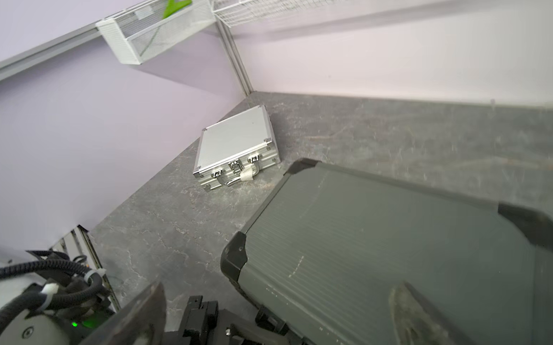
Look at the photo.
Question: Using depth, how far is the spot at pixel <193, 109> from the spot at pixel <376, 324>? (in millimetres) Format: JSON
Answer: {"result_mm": 848}

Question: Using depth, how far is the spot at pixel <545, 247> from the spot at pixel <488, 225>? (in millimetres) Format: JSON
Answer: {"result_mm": 39}

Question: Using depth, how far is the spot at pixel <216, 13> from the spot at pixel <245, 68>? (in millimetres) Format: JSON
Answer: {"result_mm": 305}

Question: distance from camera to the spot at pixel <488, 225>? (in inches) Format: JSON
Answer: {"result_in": 9.3}

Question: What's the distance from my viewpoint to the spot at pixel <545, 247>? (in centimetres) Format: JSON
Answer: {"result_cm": 21.3}

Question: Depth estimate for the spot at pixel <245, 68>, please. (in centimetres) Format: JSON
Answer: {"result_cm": 94.1}

